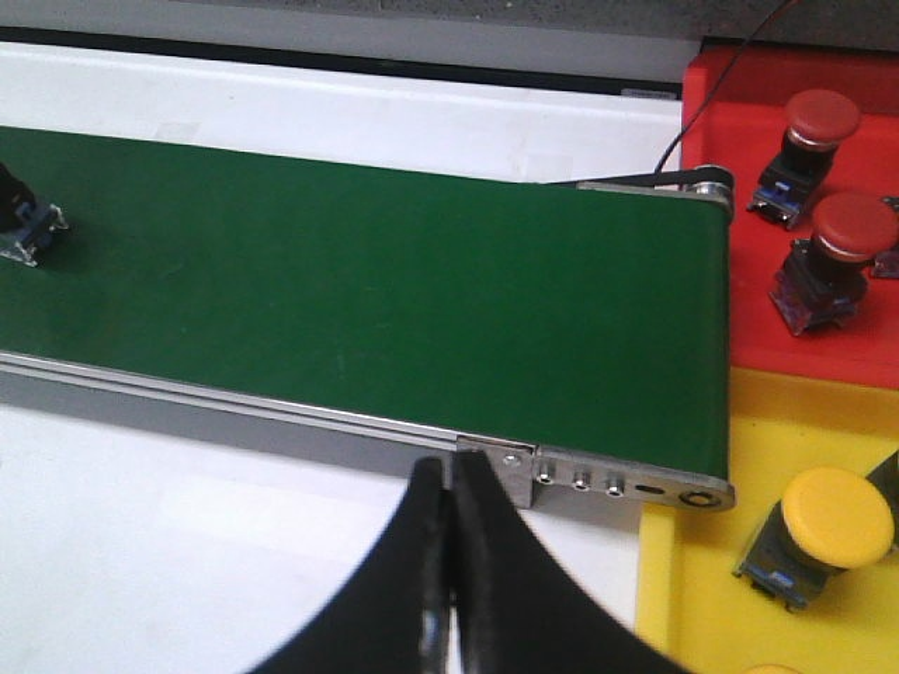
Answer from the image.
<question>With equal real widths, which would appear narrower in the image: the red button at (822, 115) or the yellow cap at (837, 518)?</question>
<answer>the red button</answer>
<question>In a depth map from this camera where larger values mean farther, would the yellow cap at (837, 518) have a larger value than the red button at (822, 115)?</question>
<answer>no</answer>
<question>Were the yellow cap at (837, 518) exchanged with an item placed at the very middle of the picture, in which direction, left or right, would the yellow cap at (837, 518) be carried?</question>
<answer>left</answer>
